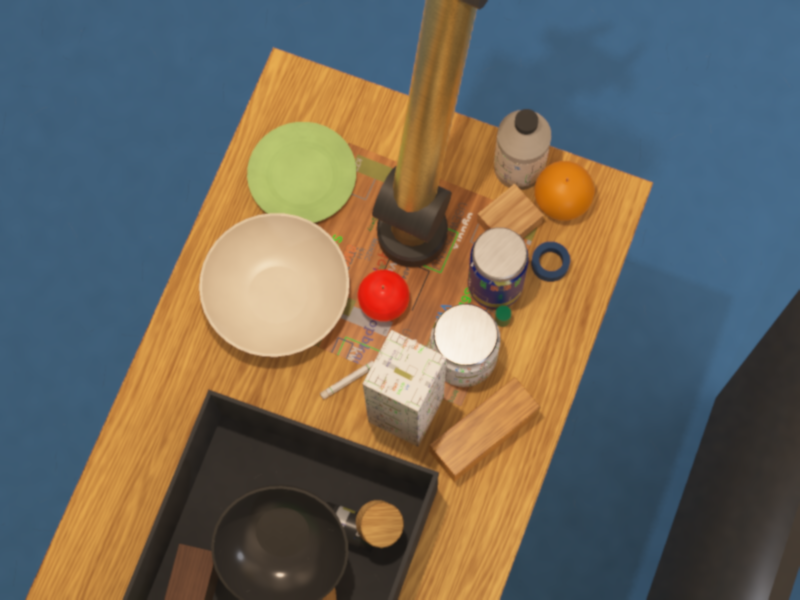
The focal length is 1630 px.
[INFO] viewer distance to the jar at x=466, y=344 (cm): 202
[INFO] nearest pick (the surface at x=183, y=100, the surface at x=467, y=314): surface at x=467, y=314
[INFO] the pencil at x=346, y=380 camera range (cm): 211
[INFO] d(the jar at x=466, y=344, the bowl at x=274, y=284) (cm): 29
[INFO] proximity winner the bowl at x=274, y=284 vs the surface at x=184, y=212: bowl at x=274, y=284
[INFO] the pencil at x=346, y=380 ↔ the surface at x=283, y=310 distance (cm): 13
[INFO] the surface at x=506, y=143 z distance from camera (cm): 208
